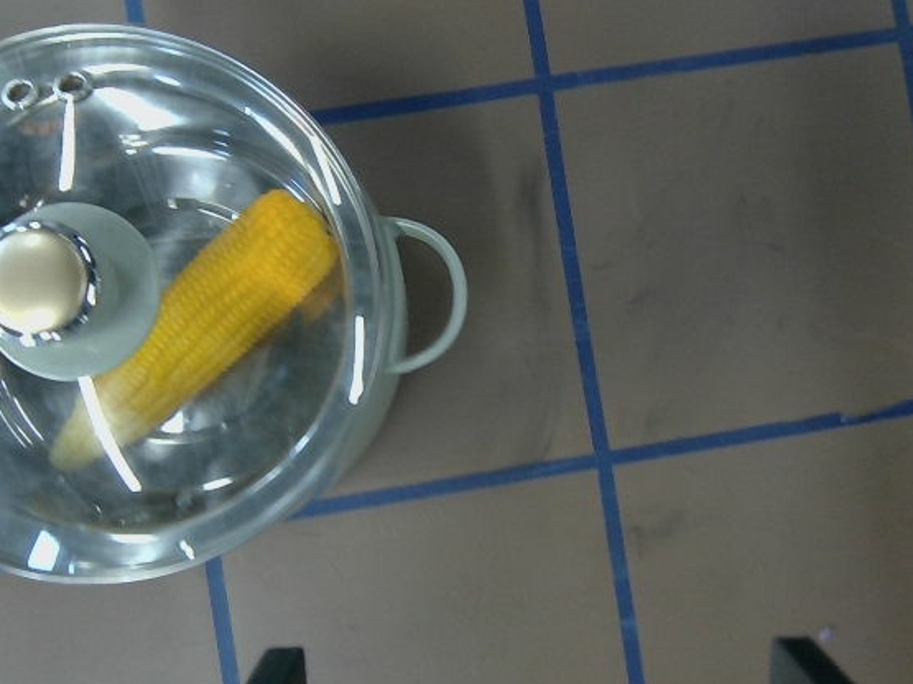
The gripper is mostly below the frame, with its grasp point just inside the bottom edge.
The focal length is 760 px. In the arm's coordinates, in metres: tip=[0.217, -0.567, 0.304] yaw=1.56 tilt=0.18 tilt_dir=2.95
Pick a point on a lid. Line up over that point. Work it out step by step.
Lid: pixel (107, 268)
Where the gripper would land: (481, 516)
Gap right in the image ≈ -0.144 m
Gap up in the image ≈ 0.111 m
Image right, in the arm's axes = (cos(yaw), sin(yaw)) = (cos(1.56), sin(1.56)) = (0.011, 1.000)
Image up, in the arm's axes = (-sin(yaw), cos(yaw)) = (-1.000, 0.011)
Move = gap right × image right + gap up × image up = -0.144 × (0.011, 1.000) + 0.111 × (-1.000, 0.011) = (-0.113, -0.143) m
New position = tip + move = (0.217, -0.567) + (-0.113, -0.143) = (0.104, -0.710) m
Length of the move = √((-0.113)² + (-0.143)²) = 0.182 m
Lined up to begin with (within 0.02 m)? 0.182 ≥ 0.02, so no
